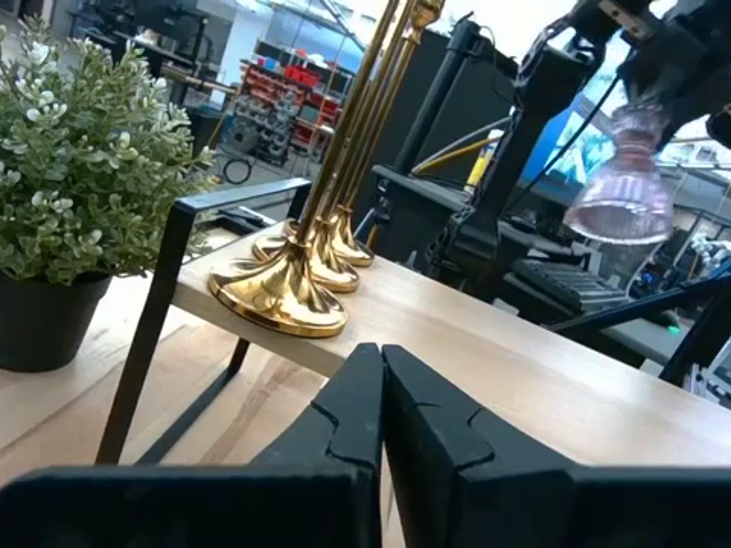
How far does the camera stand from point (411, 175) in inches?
49.79

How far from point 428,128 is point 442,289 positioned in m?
0.951

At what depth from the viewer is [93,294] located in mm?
313

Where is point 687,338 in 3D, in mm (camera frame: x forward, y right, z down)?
(718, 454, 92)

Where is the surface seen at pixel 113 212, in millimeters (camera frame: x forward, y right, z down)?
(266, -141, -34)

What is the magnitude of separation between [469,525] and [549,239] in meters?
1.234

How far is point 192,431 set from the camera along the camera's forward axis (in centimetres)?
33.7

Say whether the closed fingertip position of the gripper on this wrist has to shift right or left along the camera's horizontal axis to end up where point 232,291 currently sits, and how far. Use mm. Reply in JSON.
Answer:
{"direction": "left", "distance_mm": 60}

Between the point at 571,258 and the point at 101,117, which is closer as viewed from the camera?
the point at 101,117

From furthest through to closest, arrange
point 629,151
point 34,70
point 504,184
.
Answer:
point 504,184 > point 629,151 > point 34,70

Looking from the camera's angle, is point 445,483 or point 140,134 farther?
point 140,134

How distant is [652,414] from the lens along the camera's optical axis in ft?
0.970

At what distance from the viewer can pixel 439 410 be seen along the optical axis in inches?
2.91

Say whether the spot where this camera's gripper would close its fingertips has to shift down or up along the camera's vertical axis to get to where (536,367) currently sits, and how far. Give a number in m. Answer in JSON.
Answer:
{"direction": "down", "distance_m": 0.034}

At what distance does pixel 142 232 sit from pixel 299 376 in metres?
0.230

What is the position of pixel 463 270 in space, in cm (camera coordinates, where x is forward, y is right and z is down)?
(74.6, 14.5, -0.5)

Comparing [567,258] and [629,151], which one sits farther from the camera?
[567,258]

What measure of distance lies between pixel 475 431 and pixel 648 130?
15.89 inches

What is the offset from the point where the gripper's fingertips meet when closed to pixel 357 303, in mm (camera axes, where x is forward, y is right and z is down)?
(163, -9, -4)

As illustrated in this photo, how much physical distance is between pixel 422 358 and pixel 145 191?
0.182 m

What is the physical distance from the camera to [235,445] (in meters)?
0.341

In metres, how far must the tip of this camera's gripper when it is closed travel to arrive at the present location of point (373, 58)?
0.162

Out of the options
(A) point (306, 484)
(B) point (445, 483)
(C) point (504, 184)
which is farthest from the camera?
(C) point (504, 184)

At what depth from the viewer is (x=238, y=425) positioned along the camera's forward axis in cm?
36.3

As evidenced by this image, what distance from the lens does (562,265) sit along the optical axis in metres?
1.188

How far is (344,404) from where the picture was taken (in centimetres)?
7.5

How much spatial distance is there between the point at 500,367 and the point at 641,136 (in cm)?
24.7
